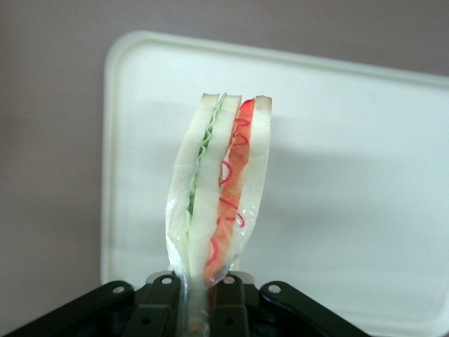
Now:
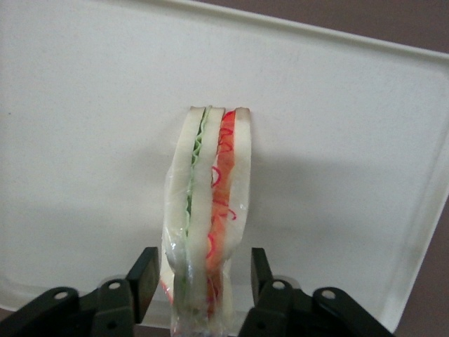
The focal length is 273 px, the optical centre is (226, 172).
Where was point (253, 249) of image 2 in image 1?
on the gripper
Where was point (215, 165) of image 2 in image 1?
moved
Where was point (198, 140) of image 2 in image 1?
moved
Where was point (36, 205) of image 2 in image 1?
[156, 223]
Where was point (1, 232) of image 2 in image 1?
[127, 246]
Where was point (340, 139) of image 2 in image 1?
[413, 165]
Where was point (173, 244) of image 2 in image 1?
moved
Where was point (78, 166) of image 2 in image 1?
hidden
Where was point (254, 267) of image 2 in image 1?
on the gripper
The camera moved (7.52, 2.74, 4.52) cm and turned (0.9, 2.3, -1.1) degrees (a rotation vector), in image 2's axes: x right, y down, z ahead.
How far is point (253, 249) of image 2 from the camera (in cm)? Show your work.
Match in image 1: it moves with the camera, so can't triangulate
Depth ≈ 15.1 cm
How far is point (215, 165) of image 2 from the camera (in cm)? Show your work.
Match in image 1: it moved, so can't triangulate
Depth ≈ 17.1 cm
